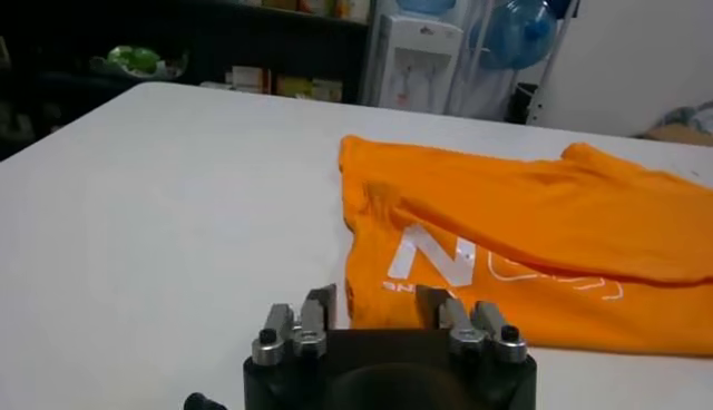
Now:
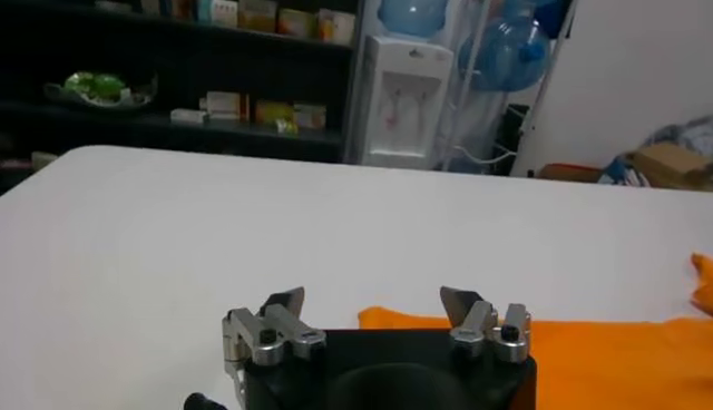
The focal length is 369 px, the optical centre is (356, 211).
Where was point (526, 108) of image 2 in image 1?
[534, 87]
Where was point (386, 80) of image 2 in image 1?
[398, 56]
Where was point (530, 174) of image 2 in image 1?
hidden
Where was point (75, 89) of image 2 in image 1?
[116, 61]
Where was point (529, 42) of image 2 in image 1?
[537, 20]
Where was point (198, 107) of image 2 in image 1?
[224, 80]
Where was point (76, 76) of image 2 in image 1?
[117, 49]
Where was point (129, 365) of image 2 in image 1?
[200, 188]
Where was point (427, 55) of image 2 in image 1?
[437, 32]
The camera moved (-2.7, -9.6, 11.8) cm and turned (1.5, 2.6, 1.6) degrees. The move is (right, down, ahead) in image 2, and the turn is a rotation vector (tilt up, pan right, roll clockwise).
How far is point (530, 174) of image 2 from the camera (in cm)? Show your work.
Match in image 1: hidden, so can't triangulate
Depth by eye ≈ 183.5 cm
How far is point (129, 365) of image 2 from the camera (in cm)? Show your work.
Match in image 1: (200, 188)
Lens distortion: small
Without the rotation = (200, 188) rotated by (-1.5, -2.6, -1.6) degrees = (180, 202)
Shift in y = 202 − 365 = -163 px
Pixels from centre = 202 − 211 = -9 px
Depth = (focal length × move down − pixels from centre × move ahead) / shift = (369 × (-9.6) − (-9) × 11.8) / (-163) = (-3542.4 − (-106.2)) / (-163) = -3436.2 / (-163) = 21.1 cm
